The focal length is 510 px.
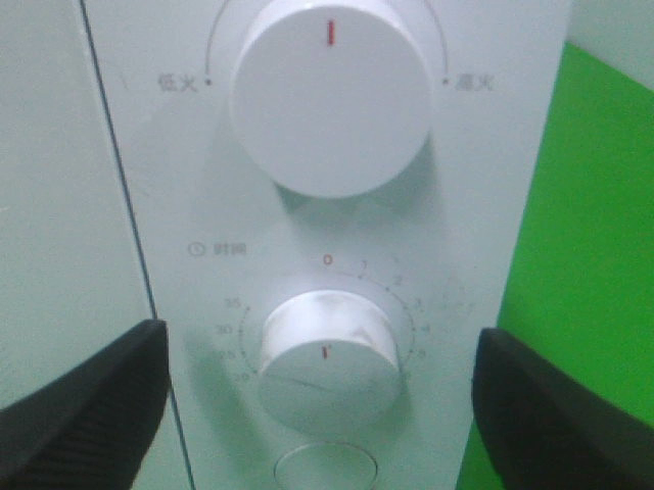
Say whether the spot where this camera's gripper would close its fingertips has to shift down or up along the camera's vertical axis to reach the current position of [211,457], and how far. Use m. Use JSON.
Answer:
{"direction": "down", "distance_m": 0.043}

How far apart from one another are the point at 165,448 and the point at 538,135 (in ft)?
0.465

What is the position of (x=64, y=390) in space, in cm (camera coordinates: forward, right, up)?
(8.1, -4.1, -2.6)

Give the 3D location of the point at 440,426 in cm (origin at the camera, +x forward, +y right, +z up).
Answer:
(16.2, 3.6, -6.3)

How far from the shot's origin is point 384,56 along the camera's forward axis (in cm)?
8.8

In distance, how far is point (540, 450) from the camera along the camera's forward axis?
0.290ft

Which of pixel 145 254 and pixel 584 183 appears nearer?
pixel 145 254

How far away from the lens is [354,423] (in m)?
0.136

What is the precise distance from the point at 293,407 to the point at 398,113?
8.0 cm

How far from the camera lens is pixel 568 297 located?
0.318m

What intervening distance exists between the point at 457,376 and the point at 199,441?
8.2 cm

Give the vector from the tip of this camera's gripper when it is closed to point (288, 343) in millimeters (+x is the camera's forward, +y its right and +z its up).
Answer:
(2, -9, 3)

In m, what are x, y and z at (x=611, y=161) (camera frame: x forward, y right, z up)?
(0.476, 0.262, 0.060)

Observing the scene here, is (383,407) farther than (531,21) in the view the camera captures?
Yes

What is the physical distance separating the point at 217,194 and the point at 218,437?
8.5 cm

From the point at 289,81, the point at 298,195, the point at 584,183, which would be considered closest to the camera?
the point at 289,81

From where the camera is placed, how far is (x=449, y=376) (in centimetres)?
15.0

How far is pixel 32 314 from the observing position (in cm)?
13.3

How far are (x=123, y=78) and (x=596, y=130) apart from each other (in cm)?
54.5

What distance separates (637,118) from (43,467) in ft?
2.114

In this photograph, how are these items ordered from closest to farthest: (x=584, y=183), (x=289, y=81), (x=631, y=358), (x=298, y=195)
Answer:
(x=289, y=81) < (x=298, y=195) < (x=631, y=358) < (x=584, y=183)

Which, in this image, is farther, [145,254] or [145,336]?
[145,254]

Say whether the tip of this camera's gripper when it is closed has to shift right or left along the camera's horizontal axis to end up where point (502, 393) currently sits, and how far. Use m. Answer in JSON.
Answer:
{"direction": "right", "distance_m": 0.035}

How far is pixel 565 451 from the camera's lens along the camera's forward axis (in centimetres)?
8.0

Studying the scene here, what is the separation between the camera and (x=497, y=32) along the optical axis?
0.333 ft

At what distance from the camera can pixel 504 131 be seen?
112 mm

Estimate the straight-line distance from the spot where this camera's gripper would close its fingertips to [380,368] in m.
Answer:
0.015
